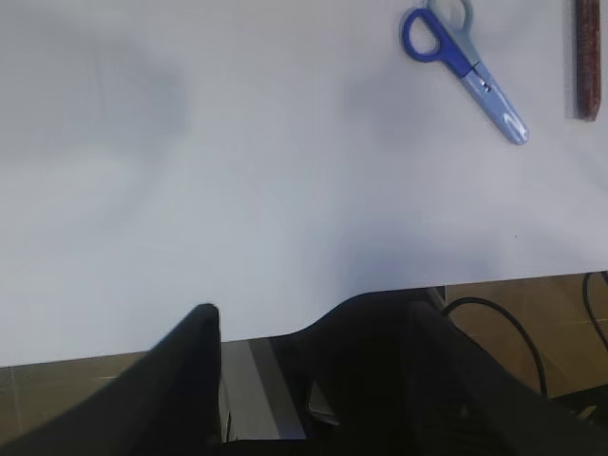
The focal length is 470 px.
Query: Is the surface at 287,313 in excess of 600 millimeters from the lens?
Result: no
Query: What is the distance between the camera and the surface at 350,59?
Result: 307 millimeters
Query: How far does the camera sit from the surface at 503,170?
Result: 347 millimeters
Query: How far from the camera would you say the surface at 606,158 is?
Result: 365 millimeters
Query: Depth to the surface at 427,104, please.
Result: 324 millimeters
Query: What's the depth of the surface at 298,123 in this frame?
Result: 306 millimeters
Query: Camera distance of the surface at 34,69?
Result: 267 millimeters
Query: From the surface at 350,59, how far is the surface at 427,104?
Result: 63 millimeters
